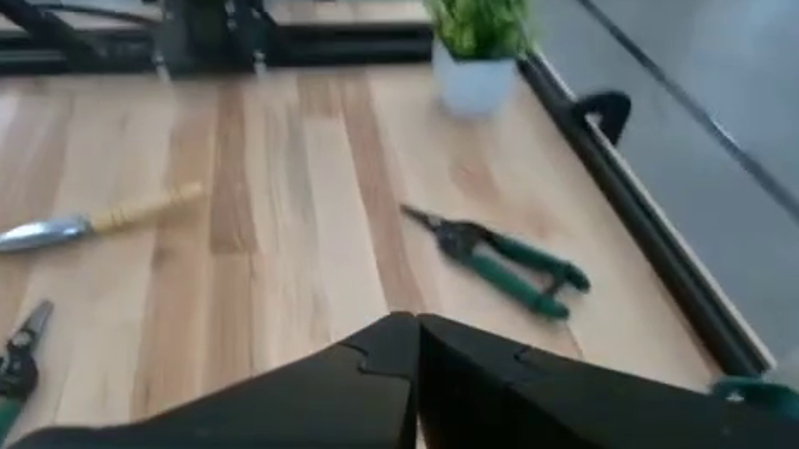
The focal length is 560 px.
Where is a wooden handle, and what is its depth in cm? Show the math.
Position in the image: (134, 212)
Endpoints: (91, 226), (201, 190)
Span in pixels = sqrt((201 - 91)**2 + (226 - 190)**2) = 116 px
Real span ~ 9.0 cm
Distance from the camera = focal length * real span / span in pixels = 560 * 9.0 / 116 = 43.4 cm
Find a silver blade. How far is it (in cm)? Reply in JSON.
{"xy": [43, 233], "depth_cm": 43.3}
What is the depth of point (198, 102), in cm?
59.0
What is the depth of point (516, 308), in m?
0.421
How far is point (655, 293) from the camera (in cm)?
43.9
